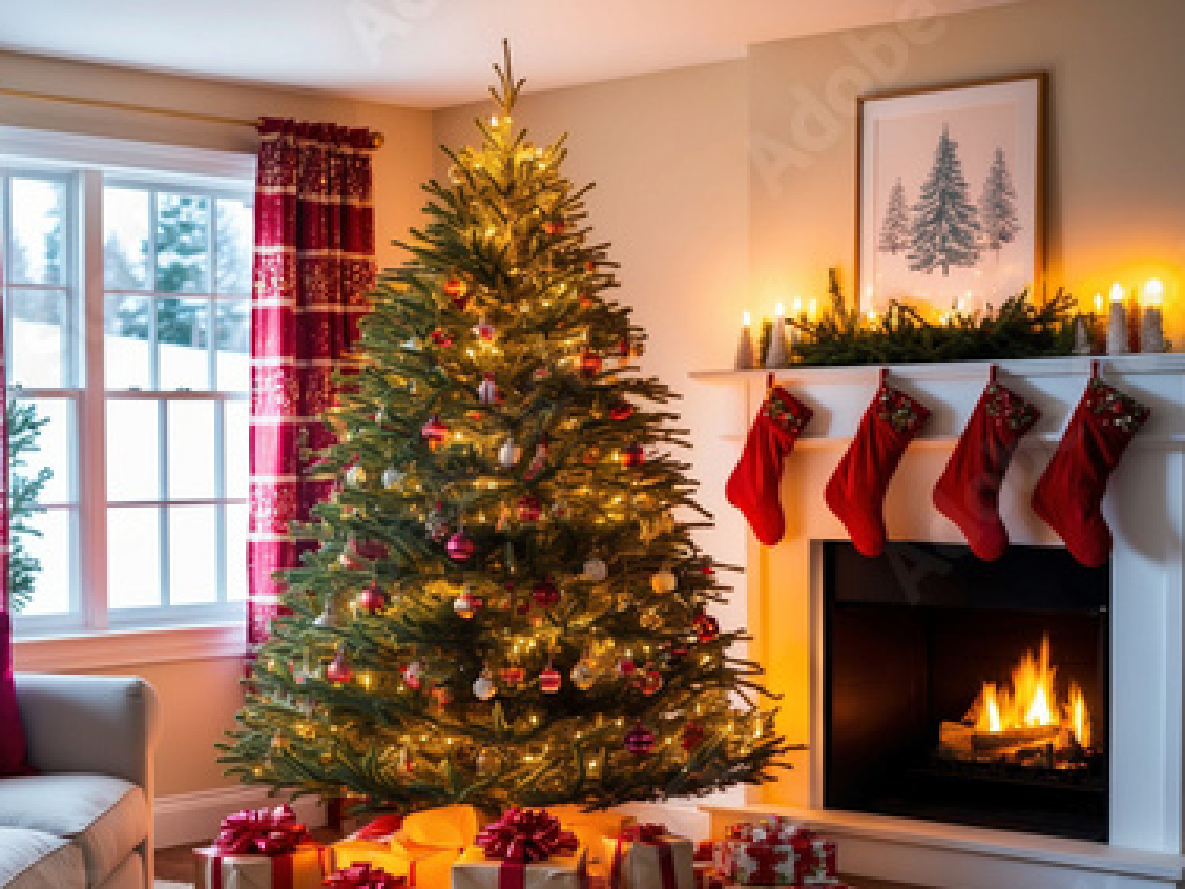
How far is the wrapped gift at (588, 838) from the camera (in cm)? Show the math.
Edge pixels: (551, 814), (633, 814)
Real span ~ 21.7 cm
Span in the image = 633 - 551 = 82 px
Focal length ~ 1760 px
Depth = focal length * real span / span in the image = 1760 * 21.7 / 82 = 465.8 cm
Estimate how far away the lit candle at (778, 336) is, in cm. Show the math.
Edge pixels: (780, 302), (770, 369)
Real span ~ 20.9 cm
Span in the image = sqrt((780 - 770)**2 + (369 - 302)**2) = 68 px
Depth = focal length * real span / span in the image = 1760 * 20.9 / 68 = 540.9 cm
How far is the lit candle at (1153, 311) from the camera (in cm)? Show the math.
Edge pixels: (1152, 279), (1152, 353)
Real span ~ 19.8 cm
Span in the image = 353 - 279 = 74 px
Depth = focal length * real span / span in the image = 1760 * 19.8 / 74 = 470.9 cm
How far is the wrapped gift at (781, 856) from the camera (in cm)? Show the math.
Edge pixels: (712, 852), (836, 852)
Real span ~ 31.4 cm
Span in the image = 836 - 712 = 124 px
Depth = focal length * real span / span in the image = 1760 * 31.4 / 124 = 445.7 cm
